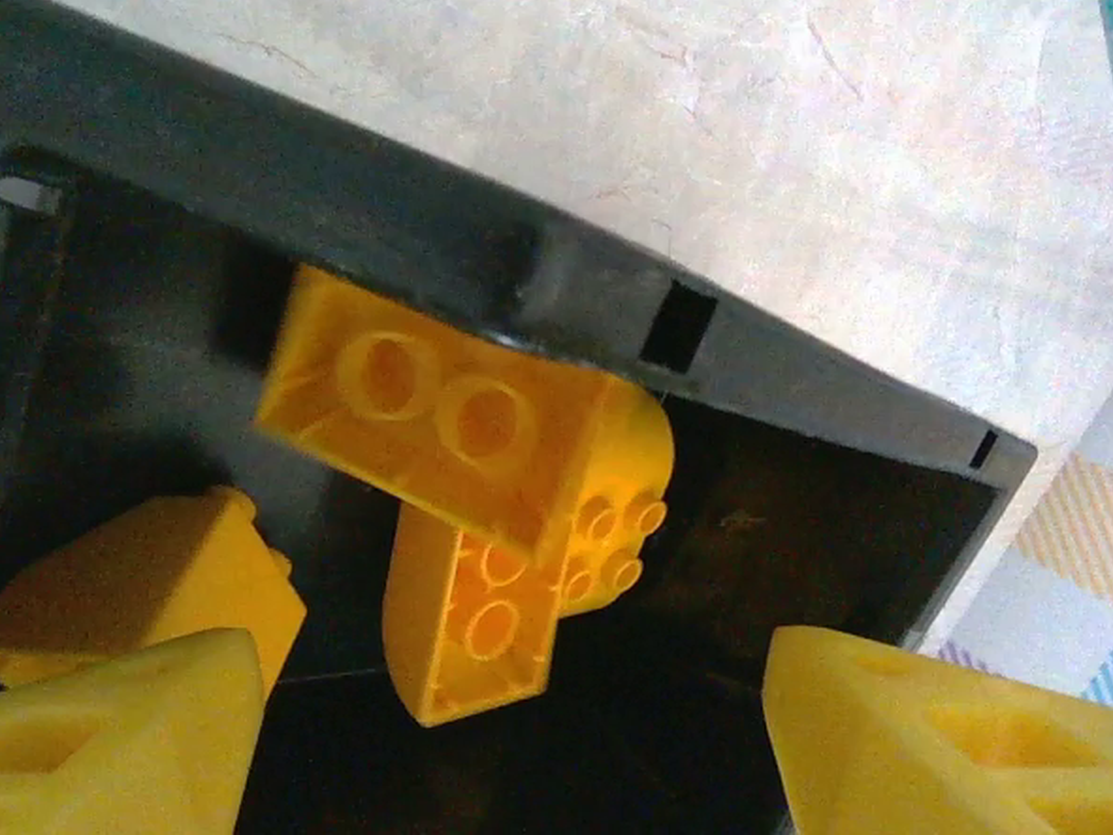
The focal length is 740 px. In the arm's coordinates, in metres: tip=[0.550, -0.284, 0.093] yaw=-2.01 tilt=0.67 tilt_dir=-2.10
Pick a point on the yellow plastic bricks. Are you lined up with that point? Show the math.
Yellow plastic bricks: at (462, 425)
Going straight down, the gripper lands at: (304, 451)
Gap right in the image ~ 0.011 m
Gap up in the image ~ 0.019 m
Image right, in the arm's axes = (cos(yaw), sin(yaw)) = (cos(-2.01), sin(-2.01)) = (-0.425, -0.905)
Image up, in the arm's axes = (-sin(yaw), cos(yaw)) = (0.905, -0.425)
Move = gap right * image right + gap up * image up = 0.011 * (-0.425, -0.905) + 0.019 * (0.905, -0.425) = (0.013, -0.018) m
Target = tip + move = (0.550, -0.284) + (0.013, -0.018) = (0.563, -0.302) m
Distance to move = sqrt(0.013**2 + (-0.018)**2) = 0.022 m
Lined up (within 0.02 m)? 0.022 >= 0.02, so no
